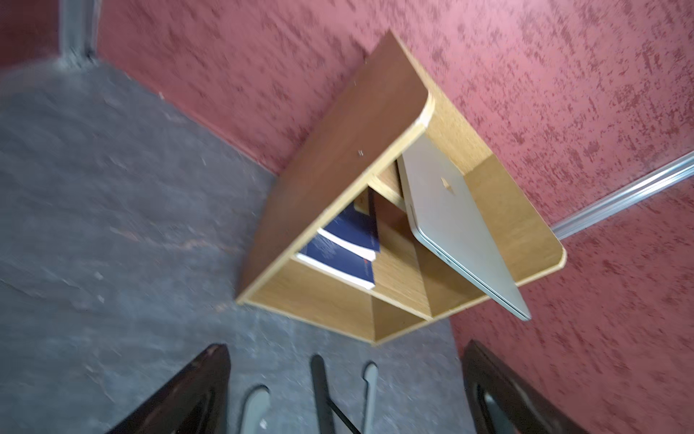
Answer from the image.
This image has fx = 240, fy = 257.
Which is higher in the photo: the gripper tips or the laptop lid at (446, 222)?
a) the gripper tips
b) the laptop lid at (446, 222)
b)
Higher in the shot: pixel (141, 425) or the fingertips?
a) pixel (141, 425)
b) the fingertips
b)
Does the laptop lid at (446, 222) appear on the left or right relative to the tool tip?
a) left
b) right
b)
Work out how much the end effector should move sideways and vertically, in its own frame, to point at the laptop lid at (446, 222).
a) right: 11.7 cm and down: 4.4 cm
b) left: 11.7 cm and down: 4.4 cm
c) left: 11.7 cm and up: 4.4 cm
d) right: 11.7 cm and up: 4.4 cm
a)
